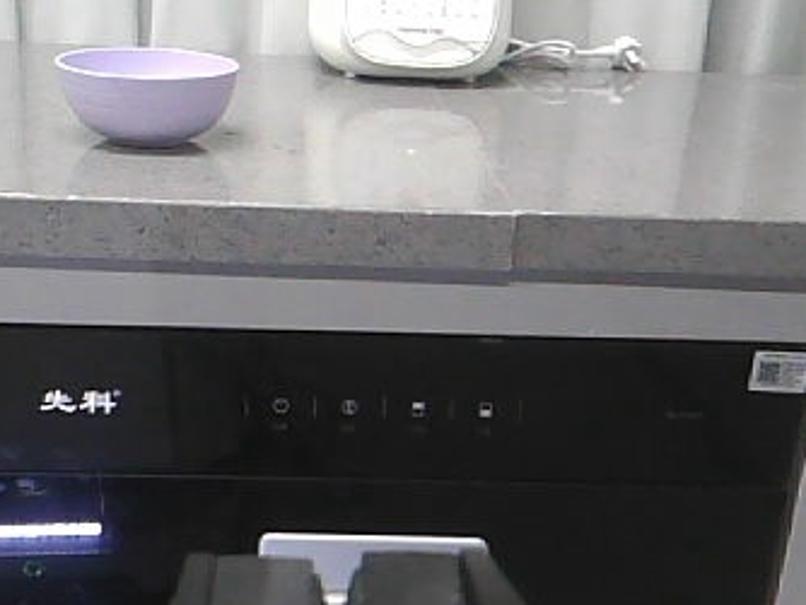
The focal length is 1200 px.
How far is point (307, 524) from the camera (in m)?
0.850
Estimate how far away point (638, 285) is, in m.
0.797
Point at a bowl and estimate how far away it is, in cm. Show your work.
Pixel: (148, 95)
Edges: (64, 93), (228, 102)
Apparent size = sqrt((228 - 64)^2 + (102 - 93)^2) = 164 px
Physical size ≈ 11.6 cm
Distance = focal length * physical size / apparent size = 1200 * 11.6 / 164 = 84.9 cm
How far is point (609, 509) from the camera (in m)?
0.856
